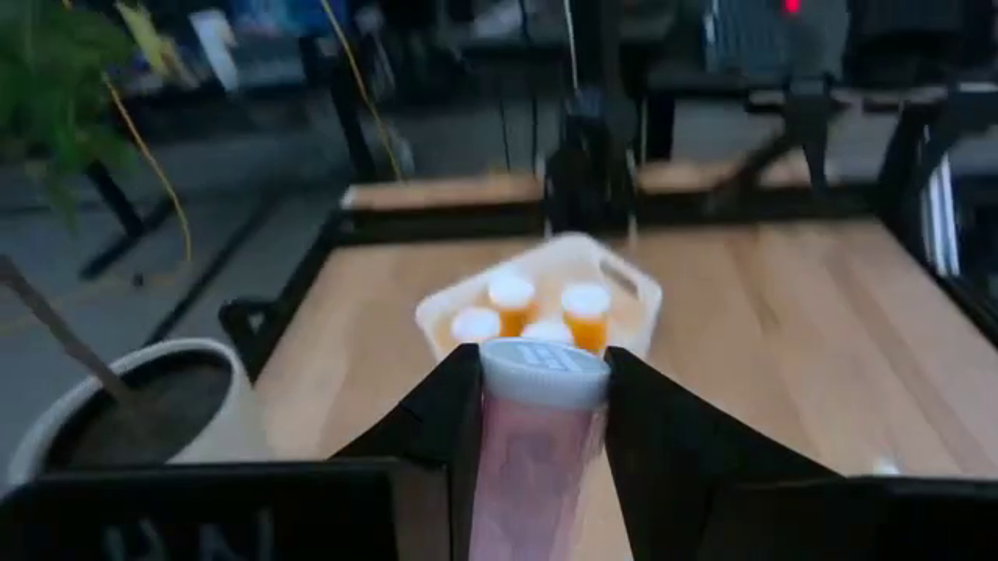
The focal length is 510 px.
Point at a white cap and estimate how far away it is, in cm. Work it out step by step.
Pixel: (476, 326)
Opposite edges: (451, 324), (499, 324)
Span in pixels = 499 - 451 = 48 px
Actual span ~ 4.5 cm
Distance from the camera = focal length * actual span / span in pixels = 510 * 4.5 / 48 = 47.8 cm
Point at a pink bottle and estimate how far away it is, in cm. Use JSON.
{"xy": [546, 376], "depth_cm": 9.4}
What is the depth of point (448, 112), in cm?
299.4
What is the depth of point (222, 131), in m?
3.480
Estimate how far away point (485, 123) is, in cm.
278.8
